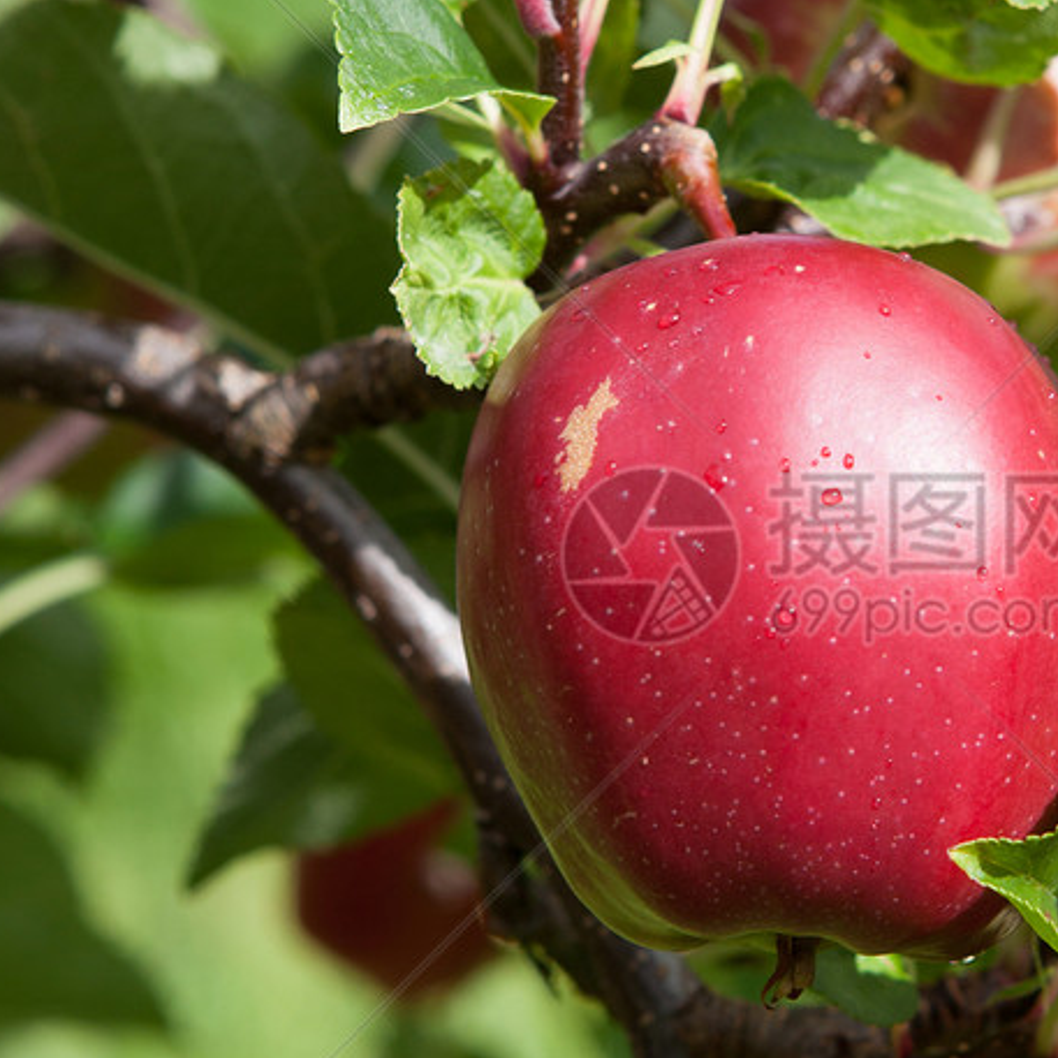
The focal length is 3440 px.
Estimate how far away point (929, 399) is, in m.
0.32
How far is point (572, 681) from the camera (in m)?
0.32
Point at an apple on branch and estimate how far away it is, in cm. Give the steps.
Pixel: (788, 596)
Edges: (716, 241), (860, 948)
Size in the image = √((860 − 716)² + (948 − 241)²) = 722 px
Real size ≈ 6.7 cm
Distance from the camera = focal length × real size / size in the image = 3440 × 6.7 / 722 = 31.9 cm
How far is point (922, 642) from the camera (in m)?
0.32
